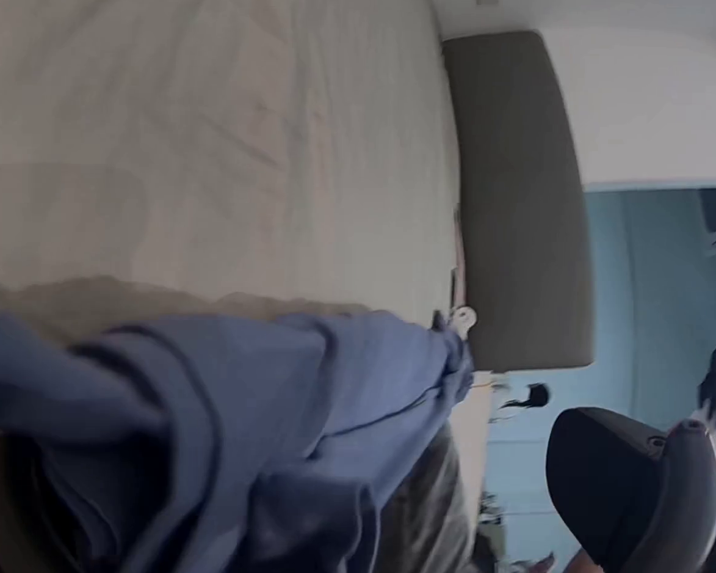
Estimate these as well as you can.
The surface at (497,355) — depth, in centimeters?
Somewhere near 116.0 centimeters.
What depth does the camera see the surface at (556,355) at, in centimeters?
It's 108.8 centimeters away.
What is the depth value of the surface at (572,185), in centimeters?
111.5 centimeters.
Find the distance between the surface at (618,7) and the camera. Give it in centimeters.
The camera is 93.6 centimeters from the surface at (618,7).
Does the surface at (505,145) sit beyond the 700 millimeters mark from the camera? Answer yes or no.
yes
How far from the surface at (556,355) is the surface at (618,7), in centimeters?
My estimate is 160.9 centimeters.
